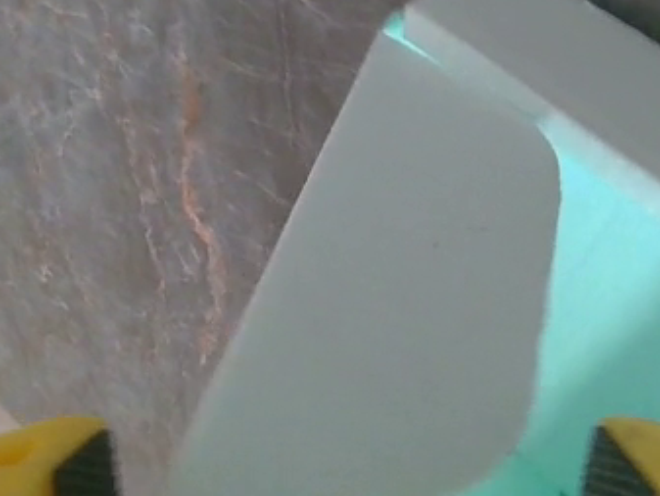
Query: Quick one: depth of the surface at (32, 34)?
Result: 29.7 cm
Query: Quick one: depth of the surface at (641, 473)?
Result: 7.8 cm
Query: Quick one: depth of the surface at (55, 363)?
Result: 51.9 cm
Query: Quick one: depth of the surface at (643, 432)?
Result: 8.5 cm
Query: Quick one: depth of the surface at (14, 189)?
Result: 39.3 cm
